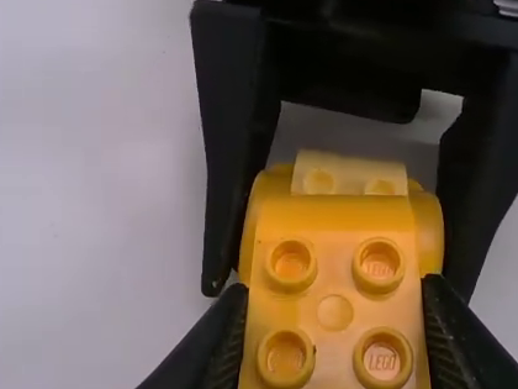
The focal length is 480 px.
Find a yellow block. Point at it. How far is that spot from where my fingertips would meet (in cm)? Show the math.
Where the fingertips would meet: at (331, 306), depth ≈ 9.5 cm
Yellow block: at (344, 235), depth ≈ 9.2 cm
Forward = object depth - fingertip depth = 9.2 - 9.5 = -0.3 cm
Right of the fingertips ≈ 0.3 cm
Down from the fingertips ≈ -1.5 cm
Distance = √(forward² + right² + down²) = √((-0.3)² + 0.3² + (-1.5)²) = 1.6 cm
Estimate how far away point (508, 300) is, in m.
0.16
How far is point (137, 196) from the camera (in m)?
0.17
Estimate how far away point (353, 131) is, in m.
0.20
